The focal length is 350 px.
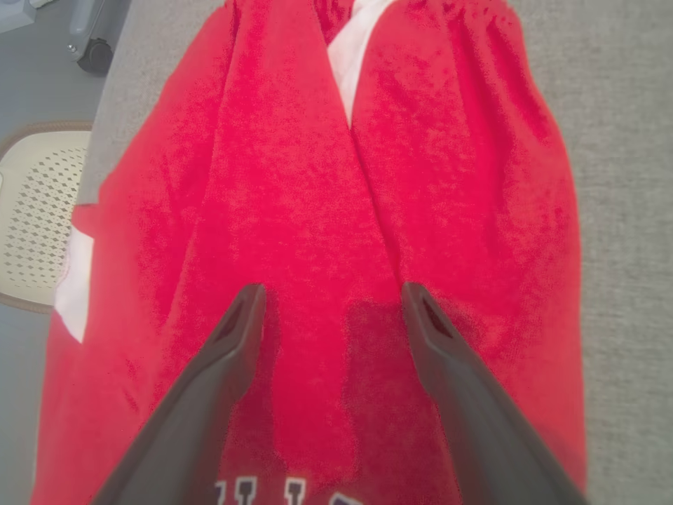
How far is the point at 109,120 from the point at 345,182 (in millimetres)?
158

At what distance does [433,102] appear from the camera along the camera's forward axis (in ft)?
0.43

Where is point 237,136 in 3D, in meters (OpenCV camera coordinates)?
(-0.039, -0.045, 0.135)

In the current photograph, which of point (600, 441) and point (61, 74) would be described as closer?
point (600, 441)

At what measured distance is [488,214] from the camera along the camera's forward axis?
0.12m

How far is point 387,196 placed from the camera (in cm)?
12.7

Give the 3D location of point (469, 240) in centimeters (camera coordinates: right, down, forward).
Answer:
(4.6, -0.4, 12.1)

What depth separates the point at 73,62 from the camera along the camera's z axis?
27.53 inches

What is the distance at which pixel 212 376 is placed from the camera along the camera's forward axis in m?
0.07

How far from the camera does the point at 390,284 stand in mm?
114

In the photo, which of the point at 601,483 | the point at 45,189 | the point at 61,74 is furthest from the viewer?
the point at 61,74

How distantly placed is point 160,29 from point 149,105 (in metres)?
0.06

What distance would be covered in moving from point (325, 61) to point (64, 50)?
89.5cm

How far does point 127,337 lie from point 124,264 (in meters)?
0.03

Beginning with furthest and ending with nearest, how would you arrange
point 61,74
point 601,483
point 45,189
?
1. point 61,74
2. point 45,189
3. point 601,483

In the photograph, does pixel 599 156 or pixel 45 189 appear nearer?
pixel 599 156

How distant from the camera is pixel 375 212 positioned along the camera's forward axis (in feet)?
0.41

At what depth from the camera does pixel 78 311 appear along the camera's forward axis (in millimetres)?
148

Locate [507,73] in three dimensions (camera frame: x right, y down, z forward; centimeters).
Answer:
(6.8, -7.1, 13.5)

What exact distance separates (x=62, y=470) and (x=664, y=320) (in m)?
0.22

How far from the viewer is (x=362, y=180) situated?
0.13 metres

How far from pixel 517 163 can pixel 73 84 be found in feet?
2.89

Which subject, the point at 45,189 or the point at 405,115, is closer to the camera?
the point at 405,115
